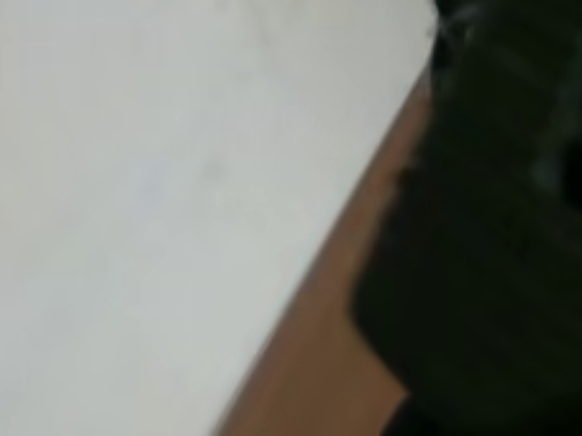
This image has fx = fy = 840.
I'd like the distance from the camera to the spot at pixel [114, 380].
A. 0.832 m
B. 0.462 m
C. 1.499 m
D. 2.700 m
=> B. 0.462 m
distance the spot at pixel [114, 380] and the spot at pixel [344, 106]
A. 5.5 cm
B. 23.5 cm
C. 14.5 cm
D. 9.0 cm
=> B. 23.5 cm
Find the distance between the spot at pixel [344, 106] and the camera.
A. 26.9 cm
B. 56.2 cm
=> B. 56.2 cm
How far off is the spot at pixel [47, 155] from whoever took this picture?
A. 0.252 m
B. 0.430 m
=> B. 0.430 m
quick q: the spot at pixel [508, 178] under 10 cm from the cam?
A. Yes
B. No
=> A. Yes
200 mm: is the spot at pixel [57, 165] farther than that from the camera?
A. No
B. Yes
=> B. Yes
